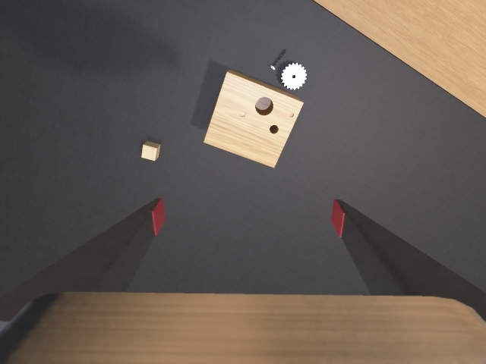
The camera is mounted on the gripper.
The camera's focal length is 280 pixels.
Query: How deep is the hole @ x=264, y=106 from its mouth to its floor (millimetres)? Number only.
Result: 46
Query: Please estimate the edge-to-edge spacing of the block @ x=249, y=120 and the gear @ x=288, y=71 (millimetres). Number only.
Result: 7
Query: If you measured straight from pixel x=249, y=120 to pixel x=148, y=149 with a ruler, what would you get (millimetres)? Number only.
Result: 185
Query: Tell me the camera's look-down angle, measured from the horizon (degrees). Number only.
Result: 66
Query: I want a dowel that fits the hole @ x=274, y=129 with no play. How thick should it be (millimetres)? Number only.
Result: 13
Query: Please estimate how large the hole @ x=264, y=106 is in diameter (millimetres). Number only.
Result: 25
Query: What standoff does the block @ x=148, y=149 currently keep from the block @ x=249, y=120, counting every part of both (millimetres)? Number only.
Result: 90
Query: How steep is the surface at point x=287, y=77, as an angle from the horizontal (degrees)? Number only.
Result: 2
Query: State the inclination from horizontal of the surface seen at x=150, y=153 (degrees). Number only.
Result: 0
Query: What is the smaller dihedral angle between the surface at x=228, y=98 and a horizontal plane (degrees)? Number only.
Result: 0
